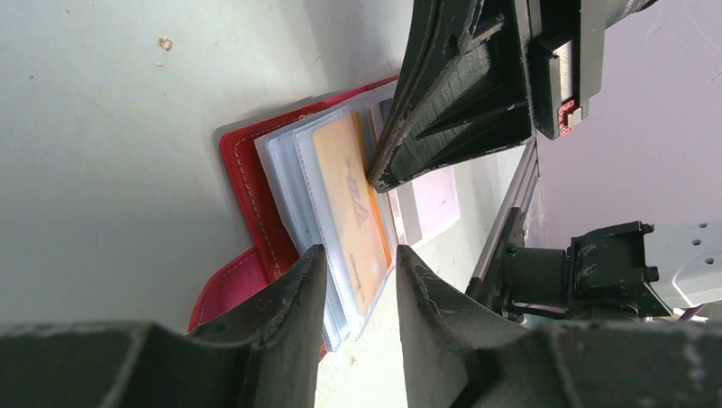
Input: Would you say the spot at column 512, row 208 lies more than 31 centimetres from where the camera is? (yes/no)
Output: Yes.
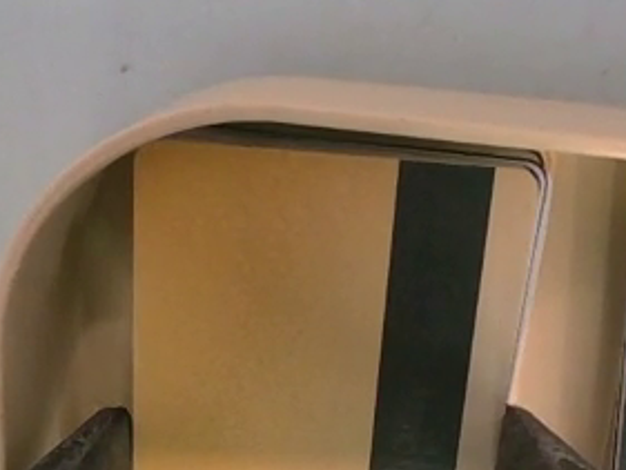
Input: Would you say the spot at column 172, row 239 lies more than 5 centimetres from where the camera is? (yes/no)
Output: Yes.
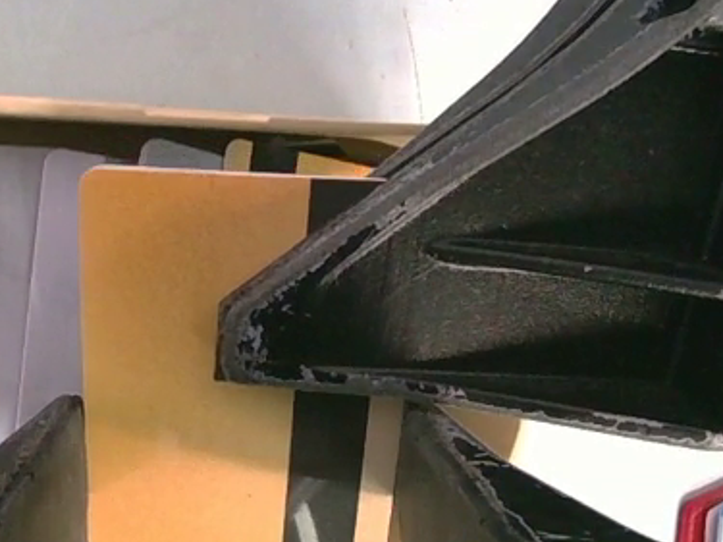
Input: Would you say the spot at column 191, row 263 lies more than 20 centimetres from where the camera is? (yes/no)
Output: No.
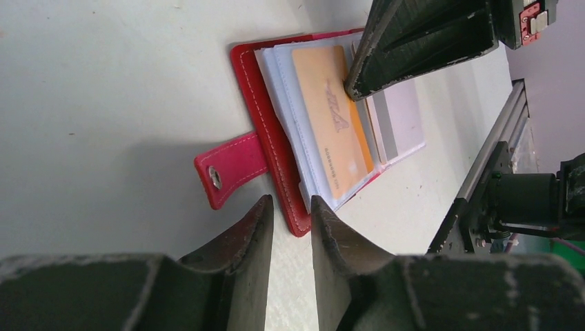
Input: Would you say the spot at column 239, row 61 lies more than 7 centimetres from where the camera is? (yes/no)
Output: Yes.
